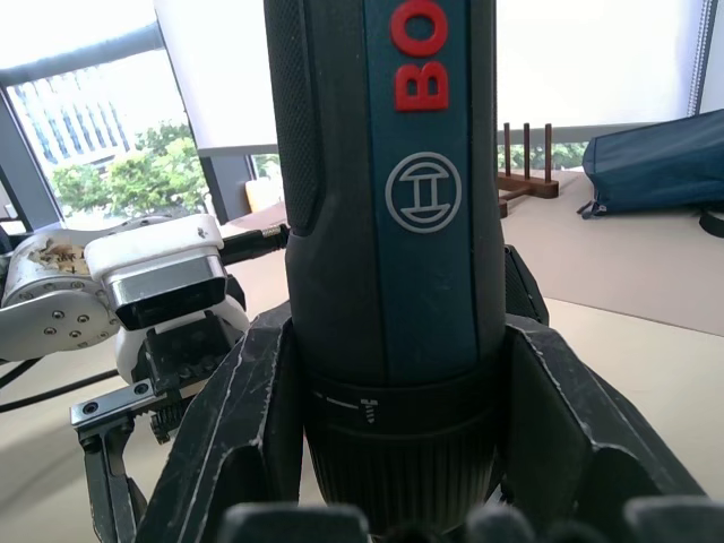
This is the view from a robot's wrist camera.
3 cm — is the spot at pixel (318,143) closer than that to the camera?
No
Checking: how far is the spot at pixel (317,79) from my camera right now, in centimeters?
6.2 cm, roughly.
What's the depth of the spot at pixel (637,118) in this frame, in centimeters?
Maybe 71.6 cm.
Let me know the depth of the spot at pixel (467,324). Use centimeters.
The spot at pixel (467,324) sits about 6.9 cm away.
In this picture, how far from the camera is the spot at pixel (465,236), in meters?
Approximately 0.067 m.
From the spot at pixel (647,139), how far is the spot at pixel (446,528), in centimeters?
About 59.3 cm, straight-line.
